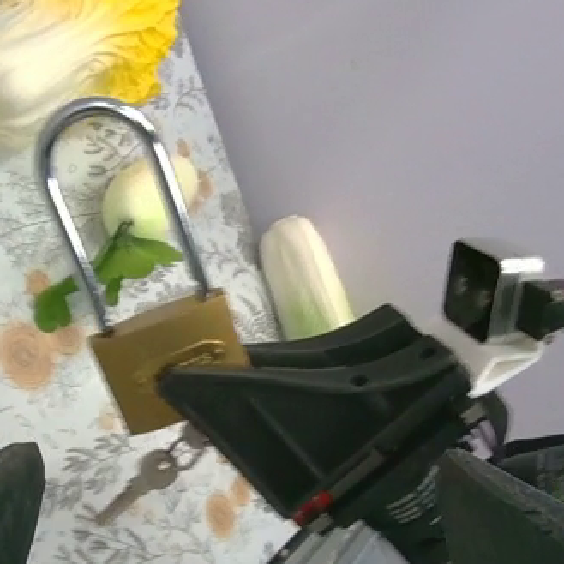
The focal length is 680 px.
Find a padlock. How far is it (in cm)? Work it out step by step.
Location: (182, 331)
Endpoints: (69, 103), (176, 365)
Span in pixels = √((176 − 69)² + (365 − 103)²) = 283 px
Actual span ≈ 10.1 cm
Depth = focal length × actual span / span in pixels = 680 × 10.1 / 283 = 24.3 cm
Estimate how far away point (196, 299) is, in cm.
26.5
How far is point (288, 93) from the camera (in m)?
0.729
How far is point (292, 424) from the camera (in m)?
0.277
